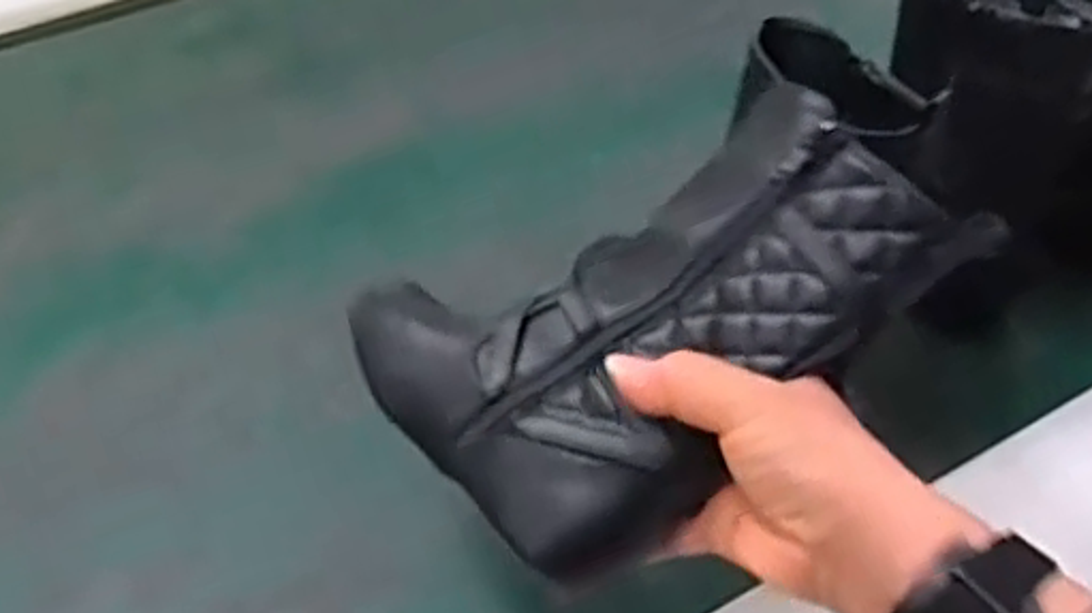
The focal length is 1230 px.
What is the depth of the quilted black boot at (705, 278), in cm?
50.4
